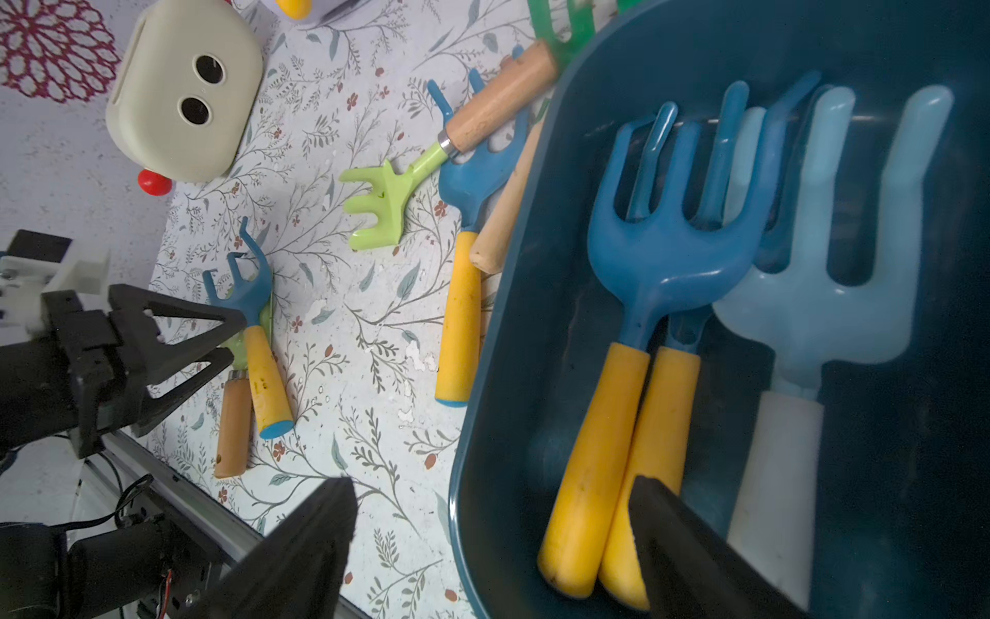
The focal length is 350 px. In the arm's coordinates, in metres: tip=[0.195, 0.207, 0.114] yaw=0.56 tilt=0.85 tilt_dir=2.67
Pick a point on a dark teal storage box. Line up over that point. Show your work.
Dark teal storage box: at (902, 527)
Where the gripper would land: (574, 459)
Gap right in the image ≈ 0.109 m
Gap up in the image ≈ -0.016 m
Image right, in the arm's axes = (cos(yaw), sin(yaw)) = (cos(0.56), sin(0.56)) = (0.847, 0.531)
Image up, in the arm's axes = (-sin(yaw), cos(yaw)) = (-0.531, 0.847)
Move = gap right * image right + gap up * image up = 0.109 * (0.847, 0.531) + (-0.016) * (-0.531, 0.847) = (0.101, 0.044) m
Goal = tip + move = (0.195, 0.207) + (0.101, 0.044) = (0.296, 0.251) m
Distance to move = sqrt(0.101^2 + 0.044^2) = 0.110 m
Lined up before the move (within 0.02 m)? 0.110 >= 0.02, so no
